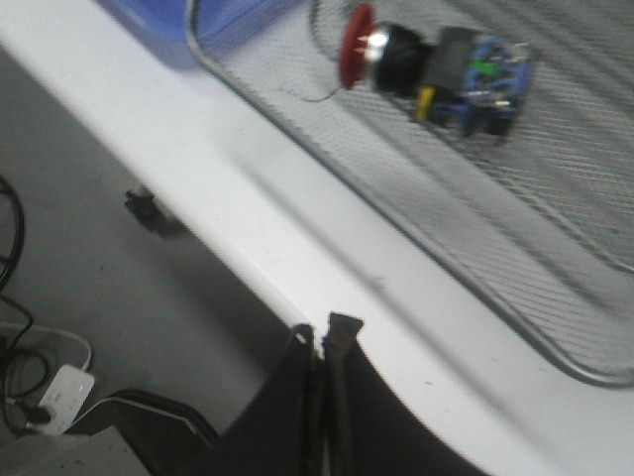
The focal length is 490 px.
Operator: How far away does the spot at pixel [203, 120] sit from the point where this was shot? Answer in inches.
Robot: roughly 13.2 in
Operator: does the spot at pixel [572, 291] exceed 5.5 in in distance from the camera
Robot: yes
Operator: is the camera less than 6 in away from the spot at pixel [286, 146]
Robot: no
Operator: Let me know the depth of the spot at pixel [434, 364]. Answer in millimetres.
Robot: roughly 266 mm
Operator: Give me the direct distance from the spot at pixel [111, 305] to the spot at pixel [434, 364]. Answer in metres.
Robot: roughly 0.937 m
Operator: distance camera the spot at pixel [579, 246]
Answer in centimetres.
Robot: roughly 28.9 cm
